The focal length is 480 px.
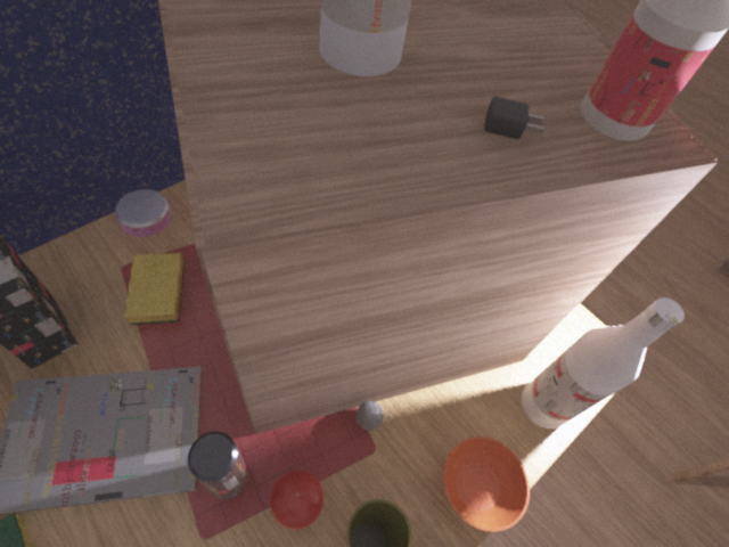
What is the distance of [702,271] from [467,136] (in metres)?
2.124

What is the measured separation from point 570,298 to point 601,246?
0.116 m

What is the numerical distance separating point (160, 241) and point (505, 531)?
125.5cm

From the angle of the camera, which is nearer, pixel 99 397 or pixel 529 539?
pixel 99 397

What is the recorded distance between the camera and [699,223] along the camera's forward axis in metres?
2.190

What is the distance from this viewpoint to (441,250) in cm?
39.5

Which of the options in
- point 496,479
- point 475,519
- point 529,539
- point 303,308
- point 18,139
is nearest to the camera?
point 303,308

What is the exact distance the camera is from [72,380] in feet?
2.210

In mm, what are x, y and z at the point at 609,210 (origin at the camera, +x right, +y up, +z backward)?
(218, 56, -426)

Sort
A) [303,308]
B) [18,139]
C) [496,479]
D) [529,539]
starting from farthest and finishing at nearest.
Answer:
[529,539]
[18,139]
[496,479]
[303,308]

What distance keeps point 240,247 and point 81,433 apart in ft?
1.621

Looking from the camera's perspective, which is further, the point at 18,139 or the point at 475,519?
the point at 18,139

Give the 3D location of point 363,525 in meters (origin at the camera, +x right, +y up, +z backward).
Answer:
(-0.001, -0.325, -0.619)

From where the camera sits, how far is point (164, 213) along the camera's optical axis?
2.690ft

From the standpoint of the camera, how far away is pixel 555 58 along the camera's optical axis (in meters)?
0.473

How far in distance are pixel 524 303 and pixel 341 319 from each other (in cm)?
23.5

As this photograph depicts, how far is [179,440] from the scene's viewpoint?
0.646m

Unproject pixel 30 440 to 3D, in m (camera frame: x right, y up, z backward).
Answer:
(-0.436, -0.218, -0.626)

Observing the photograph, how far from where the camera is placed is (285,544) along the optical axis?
0.602 metres

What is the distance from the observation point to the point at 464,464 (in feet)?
2.207

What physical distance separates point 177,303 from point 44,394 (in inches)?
8.19

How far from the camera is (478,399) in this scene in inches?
28.89

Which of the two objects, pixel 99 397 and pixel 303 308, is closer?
pixel 303 308
